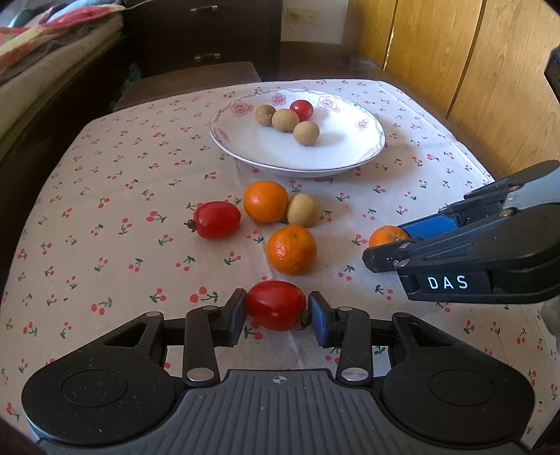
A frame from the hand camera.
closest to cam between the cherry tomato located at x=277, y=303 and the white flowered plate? The cherry tomato.
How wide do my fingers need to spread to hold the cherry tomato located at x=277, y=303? 3.2 cm.
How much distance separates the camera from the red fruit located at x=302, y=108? 28.3 cm.
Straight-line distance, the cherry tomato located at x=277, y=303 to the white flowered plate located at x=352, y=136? 22.1 cm.
